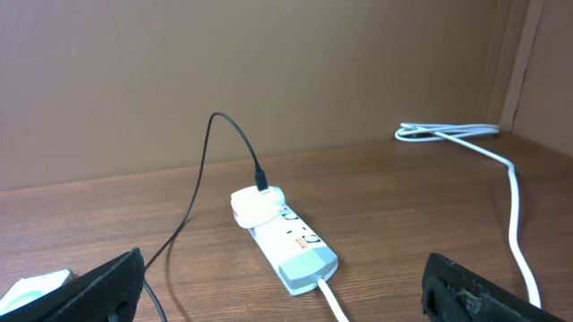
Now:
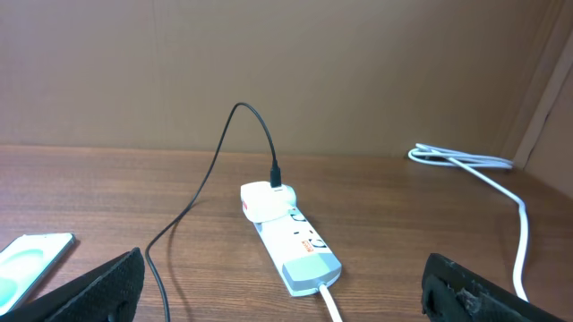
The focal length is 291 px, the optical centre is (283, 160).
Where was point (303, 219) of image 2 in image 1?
[296, 217]
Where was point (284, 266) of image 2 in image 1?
[280, 266]
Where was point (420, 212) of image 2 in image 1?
[412, 191]
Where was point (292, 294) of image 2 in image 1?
[292, 293]
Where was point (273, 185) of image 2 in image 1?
[260, 188]
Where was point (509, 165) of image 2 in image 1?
[496, 130]
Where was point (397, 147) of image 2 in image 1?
[382, 129]
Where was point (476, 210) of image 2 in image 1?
[467, 180]
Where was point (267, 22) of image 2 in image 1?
[232, 29]
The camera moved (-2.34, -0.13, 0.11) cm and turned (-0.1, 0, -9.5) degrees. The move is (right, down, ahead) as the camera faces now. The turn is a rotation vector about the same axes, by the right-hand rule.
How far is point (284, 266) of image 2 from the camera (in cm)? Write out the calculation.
In image 1: (280, 266)
Lens distortion: small
Corrected for the turn = (280, 266) rotated by (0.1, 0, 9.5) degrees = (263, 263)
Shift in x = 263 - 284 = -21 px
Pixels from centre = 263 - 283 = -20 px
Depth = (focal length * move right - pixels from centre * move ahead) / shift = (291 * (-2.34) - (-20) * 0.11) / (-21) = (-680.94 - (-2.2)) / (-21) = -678.74 / (-21) = 32.3 cm
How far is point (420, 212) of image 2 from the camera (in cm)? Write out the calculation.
In image 1: (412, 191)
Lens distortion: small
Corrected for the turn = (412, 191) rotated by (0.1, 0, 9.5) degrees = (405, 211)
Shift in x = 405 - 420 = -15 px
Pixels from centre = 405 - 283 = 122 px
Depth = (focal length * move right - pixels from centre * move ahead) / shift = (291 * (-2.34) - 122 * 0.11) / (-15) = (-680.94 - 13.42) / (-15) = -694.36 / (-15) = 46.3 cm
